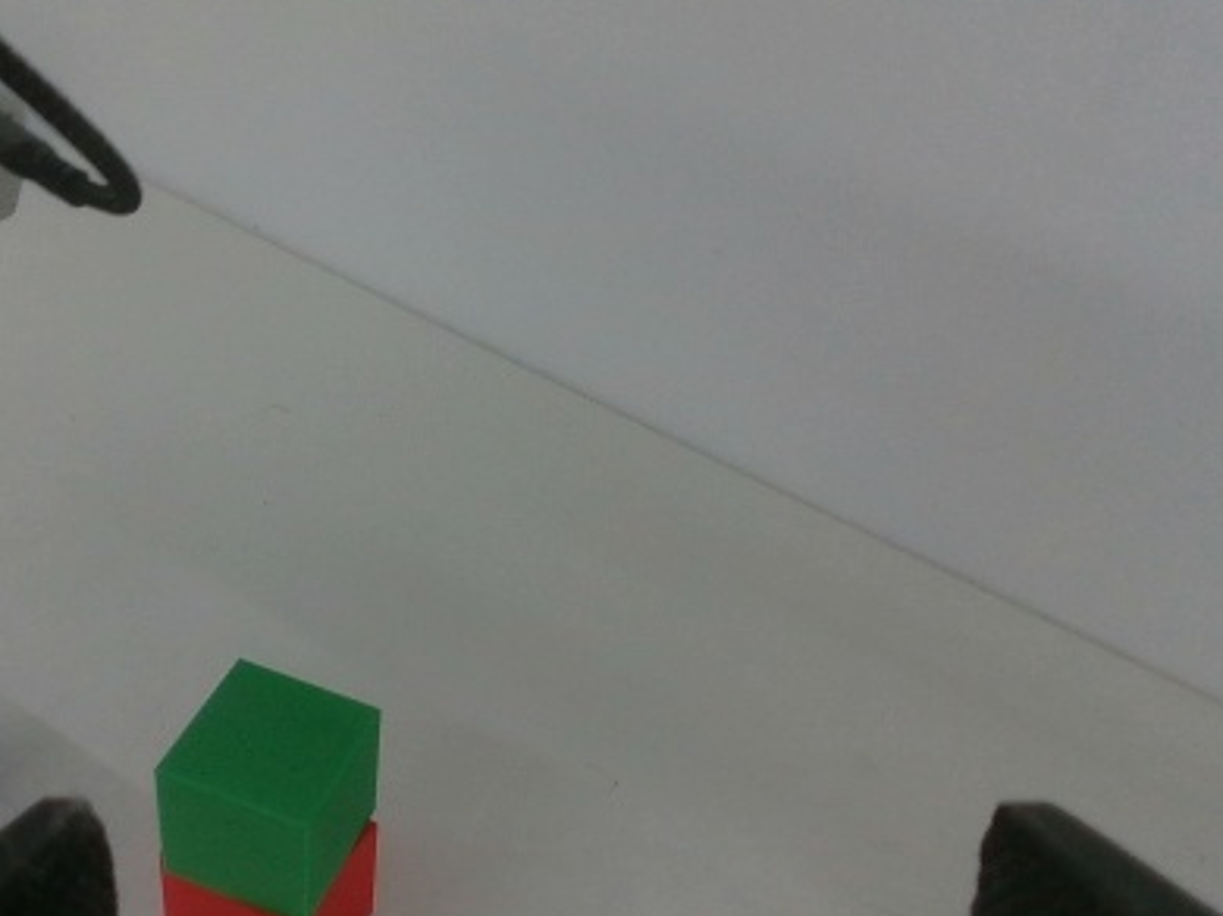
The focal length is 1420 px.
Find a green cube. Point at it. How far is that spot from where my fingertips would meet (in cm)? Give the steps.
Where the fingertips would meet: pixel (555, 893), depth ≈ 11.9 cm
Green cube: pixel (271, 763), depth ≈ 42.0 cm
Forward = object depth - fingertip depth = 42.0 - 11.9 = 30.1 cm
Right of the fingertips ≈ -6.7 cm
Down from the fingertips ≈ 4.2 cm
Straight-line distance = sqrt(forward^2 + right^2 + down^2) = sqrt(30.1^2 + (-6.7)^2 + 4.2^2) = 31.1 cm
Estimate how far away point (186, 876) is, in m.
0.447
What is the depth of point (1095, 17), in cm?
50.4
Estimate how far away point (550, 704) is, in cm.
57.0
